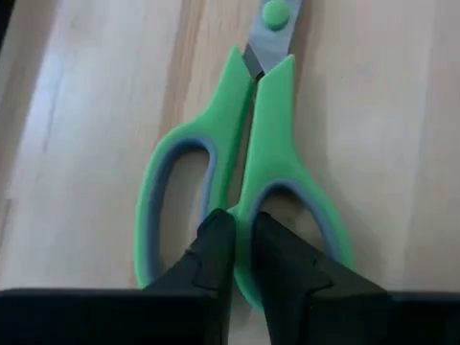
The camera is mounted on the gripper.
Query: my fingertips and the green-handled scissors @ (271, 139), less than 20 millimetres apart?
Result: No.
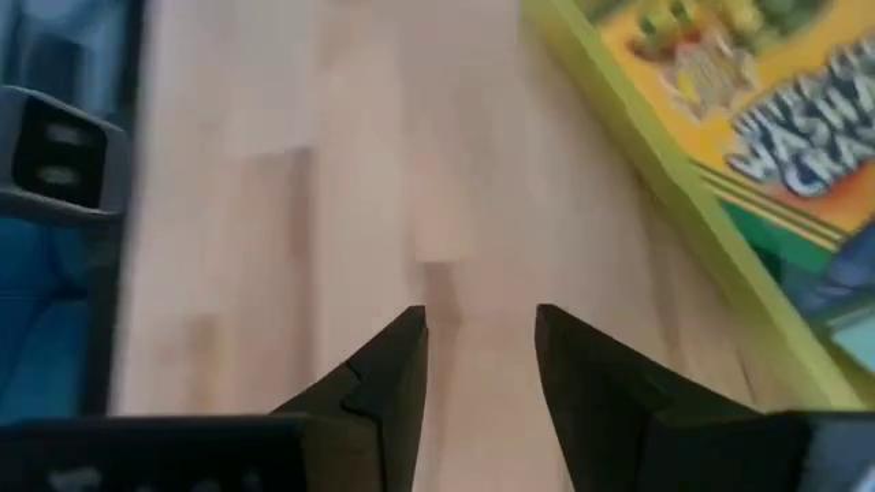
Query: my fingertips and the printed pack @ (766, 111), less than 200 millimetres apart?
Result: Yes.
